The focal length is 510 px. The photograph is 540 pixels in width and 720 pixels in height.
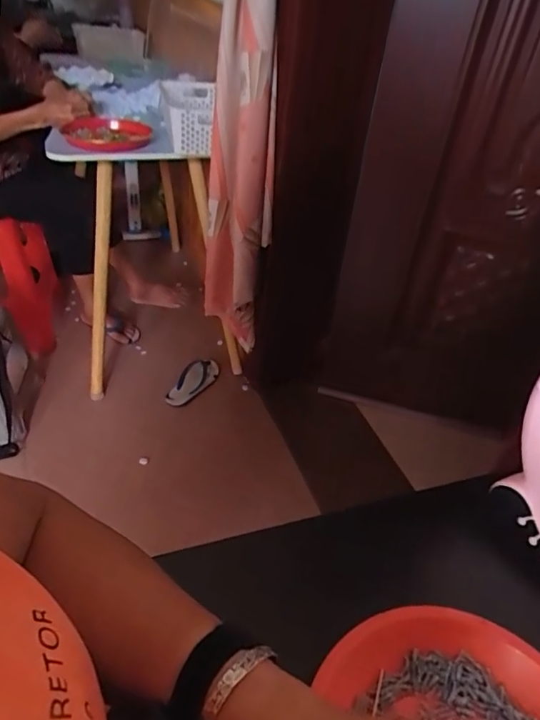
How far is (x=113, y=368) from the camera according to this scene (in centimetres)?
175.7

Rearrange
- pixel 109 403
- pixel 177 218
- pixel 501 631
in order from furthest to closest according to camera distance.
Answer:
pixel 177 218 → pixel 109 403 → pixel 501 631

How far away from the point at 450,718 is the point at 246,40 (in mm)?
1140

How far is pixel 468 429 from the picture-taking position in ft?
5.41

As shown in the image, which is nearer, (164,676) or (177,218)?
(164,676)

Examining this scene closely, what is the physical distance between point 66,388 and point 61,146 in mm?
942

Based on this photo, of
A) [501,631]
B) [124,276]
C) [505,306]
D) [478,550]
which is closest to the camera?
[501,631]

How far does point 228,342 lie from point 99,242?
540mm

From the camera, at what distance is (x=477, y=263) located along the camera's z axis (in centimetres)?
132.8

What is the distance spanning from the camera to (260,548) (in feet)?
1.78

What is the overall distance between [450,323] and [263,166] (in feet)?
2.36

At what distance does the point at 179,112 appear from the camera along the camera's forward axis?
1132 mm

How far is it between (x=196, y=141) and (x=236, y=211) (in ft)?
0.59

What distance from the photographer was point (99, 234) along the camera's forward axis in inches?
54.71

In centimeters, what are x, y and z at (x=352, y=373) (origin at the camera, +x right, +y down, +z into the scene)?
(32.9, 5.6, 202.5)

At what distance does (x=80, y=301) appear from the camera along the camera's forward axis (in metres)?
1.80

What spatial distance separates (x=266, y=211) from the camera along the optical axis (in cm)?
121.6

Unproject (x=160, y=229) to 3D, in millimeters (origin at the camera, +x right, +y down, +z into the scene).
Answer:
(-493, -587, 2283)

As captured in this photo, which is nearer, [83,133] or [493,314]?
[83,133]

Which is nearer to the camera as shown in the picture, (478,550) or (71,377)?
(478,550)

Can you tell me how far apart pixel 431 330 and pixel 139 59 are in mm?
1562

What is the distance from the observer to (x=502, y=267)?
135.6 cm

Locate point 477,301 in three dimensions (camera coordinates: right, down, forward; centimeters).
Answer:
(57.1, -16.2, 139.7)
